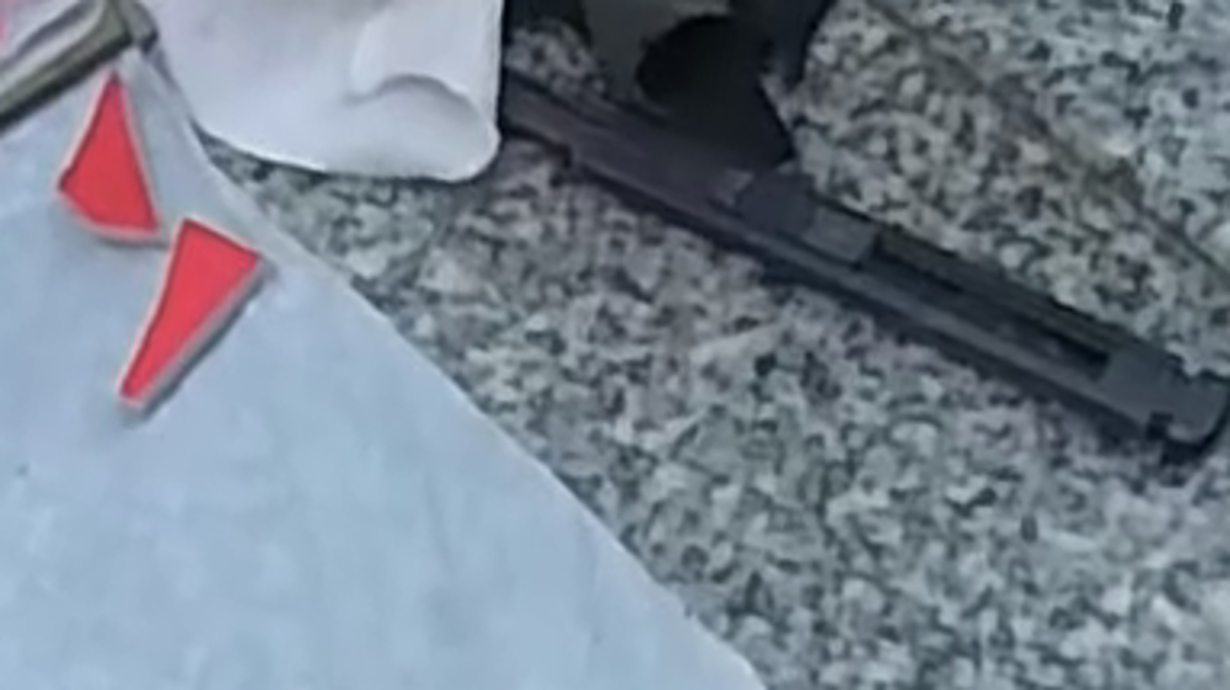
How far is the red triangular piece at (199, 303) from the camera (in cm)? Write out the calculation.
Opposite edges: (210, 224), (138, 413)
Physical span ≈ 3.4 cm
Apparent span = √((210 - 138)² + (413 - 224)²) = 202 px
Focal length ≈ 2170 px
Distance = focal length · physical span / apparent span = 2170 · 3.4 / 202 = 36.5 cm
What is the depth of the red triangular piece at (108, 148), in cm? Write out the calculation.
Opposite edges: (112, 71), (155, 244)
Physical span ≈ 3.1 cm
Apparent span = √((155 - 112)² + (244 - 71)²) = 178 px
Distance = focal length · physical span / apparent span = 2170 · 3.1 / 178 = 37.8 cm
